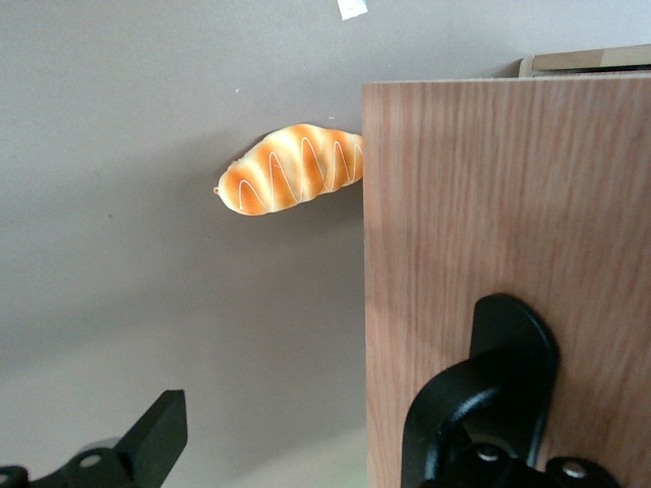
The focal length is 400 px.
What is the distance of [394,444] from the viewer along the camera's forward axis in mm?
209

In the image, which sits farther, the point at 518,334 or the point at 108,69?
the point at 108,69

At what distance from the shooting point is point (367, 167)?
188 millimetres

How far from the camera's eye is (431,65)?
1.211ft

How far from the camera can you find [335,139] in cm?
32.5

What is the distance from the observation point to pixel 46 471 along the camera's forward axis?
357mm

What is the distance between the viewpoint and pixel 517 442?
12.3 centimetres

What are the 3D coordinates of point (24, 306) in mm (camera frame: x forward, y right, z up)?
(306, -237, -44)

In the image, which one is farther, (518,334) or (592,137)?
(518,334)

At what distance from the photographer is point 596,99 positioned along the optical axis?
3.69 inches

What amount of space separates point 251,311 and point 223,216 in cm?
9.8

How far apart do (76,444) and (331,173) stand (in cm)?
33.7

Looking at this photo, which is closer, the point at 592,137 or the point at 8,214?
the point at 592,137

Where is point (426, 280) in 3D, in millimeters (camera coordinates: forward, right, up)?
(161, 40, -12)

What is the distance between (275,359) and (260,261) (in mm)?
110

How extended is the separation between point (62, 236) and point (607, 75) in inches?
13.45

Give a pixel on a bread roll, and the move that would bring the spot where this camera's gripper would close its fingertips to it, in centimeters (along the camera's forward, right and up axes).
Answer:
(290,169), offset (14.5, -1.8, 11.5)

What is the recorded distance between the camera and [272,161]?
0.30m
